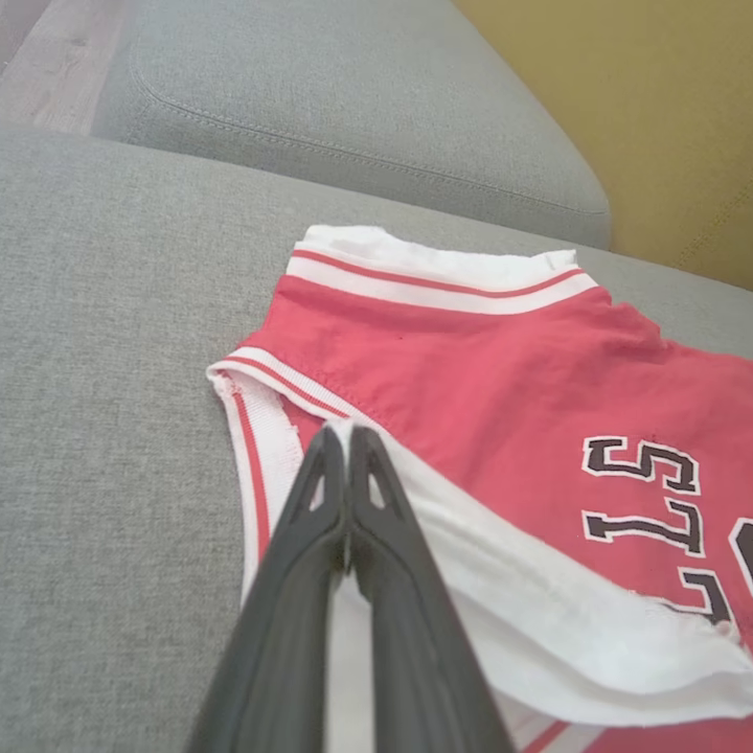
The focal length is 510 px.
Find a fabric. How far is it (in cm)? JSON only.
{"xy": [356, 95], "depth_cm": 48.3}
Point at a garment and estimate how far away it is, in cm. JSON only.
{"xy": [620, 456], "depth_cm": 22.1}
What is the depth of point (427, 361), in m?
0.223
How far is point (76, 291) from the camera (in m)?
0.200
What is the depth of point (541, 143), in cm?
56.7
